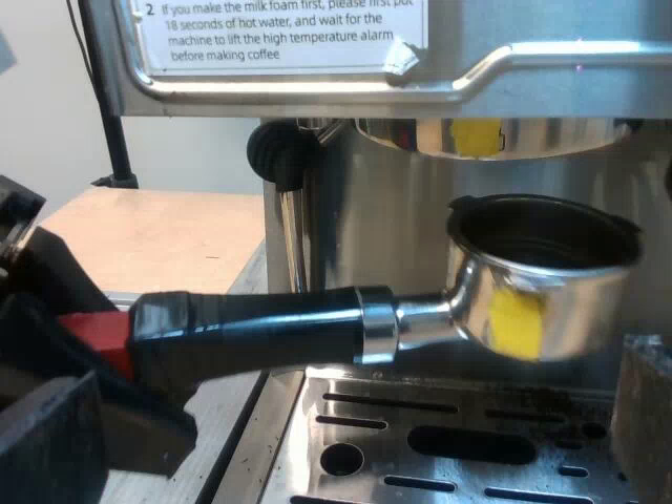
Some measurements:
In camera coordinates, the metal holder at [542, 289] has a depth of 18.9 centimeters.
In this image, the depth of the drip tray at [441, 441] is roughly 29.5 centimeters.
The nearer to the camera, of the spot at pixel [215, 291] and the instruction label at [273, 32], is the instruction label at [273, 32].
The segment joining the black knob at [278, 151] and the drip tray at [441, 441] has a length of 15.0 centimeters.
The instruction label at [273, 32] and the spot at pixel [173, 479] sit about 21.2 centimeters from each other.
